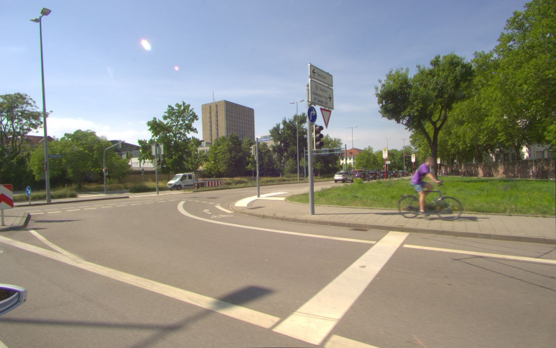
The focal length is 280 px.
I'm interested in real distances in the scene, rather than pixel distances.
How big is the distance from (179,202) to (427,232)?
500 inches

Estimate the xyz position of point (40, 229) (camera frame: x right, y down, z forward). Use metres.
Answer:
(-7.26, 1.47, 8.68)

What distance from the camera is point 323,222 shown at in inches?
364

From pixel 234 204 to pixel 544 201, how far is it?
520 inches

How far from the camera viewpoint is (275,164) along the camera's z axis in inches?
3071

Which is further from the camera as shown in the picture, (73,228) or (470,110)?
(470,110)

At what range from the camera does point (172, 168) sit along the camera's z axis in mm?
48767

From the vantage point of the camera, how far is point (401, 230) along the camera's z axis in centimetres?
796

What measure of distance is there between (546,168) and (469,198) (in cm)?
3134

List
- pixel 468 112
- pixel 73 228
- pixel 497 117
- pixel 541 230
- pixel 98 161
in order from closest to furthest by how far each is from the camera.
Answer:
pixel 541 230 < pixel 73 228 < pixel 497 117 < pixel 98 161 < pixel 468 112

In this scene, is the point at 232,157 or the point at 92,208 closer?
the point at 92,208

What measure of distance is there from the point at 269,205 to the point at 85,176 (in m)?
38.3

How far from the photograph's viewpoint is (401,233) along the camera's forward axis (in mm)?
7797

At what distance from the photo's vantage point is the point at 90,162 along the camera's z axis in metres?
38.8

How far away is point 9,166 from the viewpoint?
28.1 metres

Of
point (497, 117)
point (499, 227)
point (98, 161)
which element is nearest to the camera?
point (499, 227)

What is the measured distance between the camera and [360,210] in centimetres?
1129

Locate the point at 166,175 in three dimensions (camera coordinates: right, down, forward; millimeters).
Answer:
(-21791, -777, 55475)

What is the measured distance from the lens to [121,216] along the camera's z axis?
11483 millimetres

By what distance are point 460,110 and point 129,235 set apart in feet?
134

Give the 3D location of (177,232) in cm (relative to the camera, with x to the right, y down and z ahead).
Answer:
(-290, 147, 818)

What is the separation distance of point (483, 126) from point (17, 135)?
74349mm

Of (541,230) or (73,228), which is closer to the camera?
(541,230)
